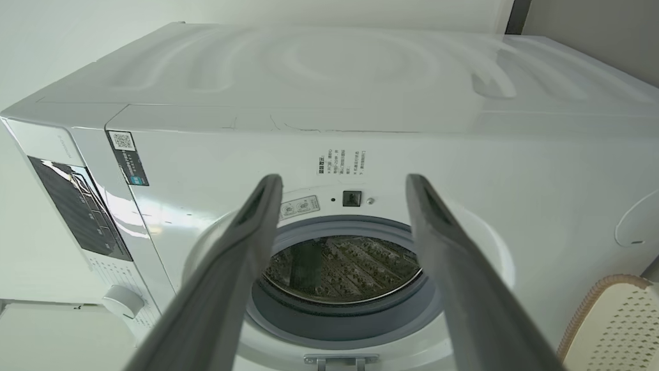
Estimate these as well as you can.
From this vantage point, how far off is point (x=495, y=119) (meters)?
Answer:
Somewhere near 0.328 meters.
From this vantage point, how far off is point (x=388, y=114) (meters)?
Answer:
Somewhere near 0.330 meters.
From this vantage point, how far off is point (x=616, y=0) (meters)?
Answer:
Somewhere near 0.508 meters.
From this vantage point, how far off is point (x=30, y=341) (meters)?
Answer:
Somewhere near 1.357 meters.
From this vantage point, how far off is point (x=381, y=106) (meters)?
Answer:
Somewhere near 0.349 meters.
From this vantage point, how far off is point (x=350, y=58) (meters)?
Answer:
Somewhere near 0.500 meters.
